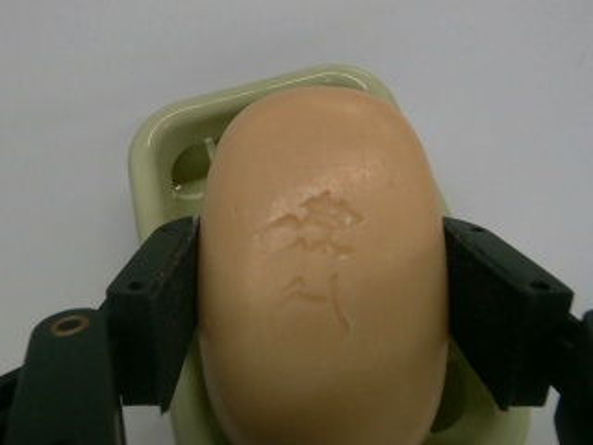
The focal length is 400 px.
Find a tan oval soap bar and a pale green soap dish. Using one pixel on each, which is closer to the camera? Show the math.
Tan oval soap bar: pixel (321, 264), depth ≈ 7.7 cm
Pale green soap dish: pixel (176, 136), depth ≈ 12.6 cm
Compare the depths: 7.7 < 12.6
Answer: tan oval soap bar
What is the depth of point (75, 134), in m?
0.161
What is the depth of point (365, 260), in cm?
7.7
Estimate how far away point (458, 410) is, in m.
0.087
